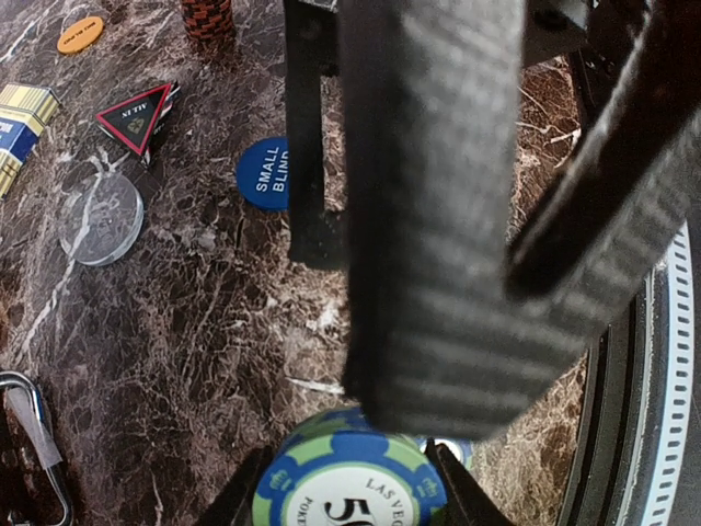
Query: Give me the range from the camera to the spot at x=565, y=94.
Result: 10.3 inches.
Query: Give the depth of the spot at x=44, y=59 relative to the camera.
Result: 9.4 inches.
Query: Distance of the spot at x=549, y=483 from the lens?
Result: 7.0 inches.
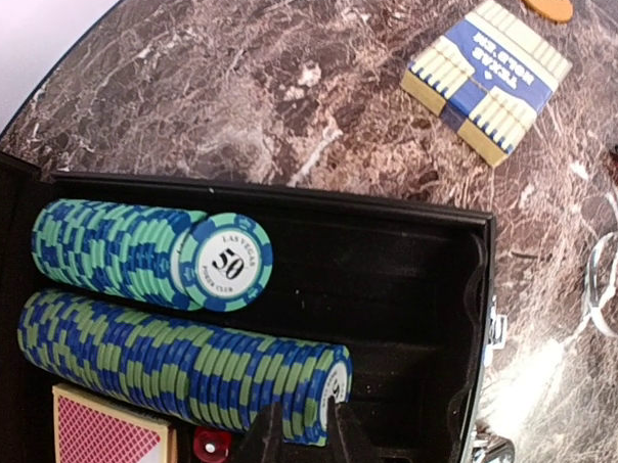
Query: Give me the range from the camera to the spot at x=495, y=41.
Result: 6.1 inches.
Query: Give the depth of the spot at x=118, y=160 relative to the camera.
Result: 6.8 inches.
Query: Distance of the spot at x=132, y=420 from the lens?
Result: 4.7 inches.
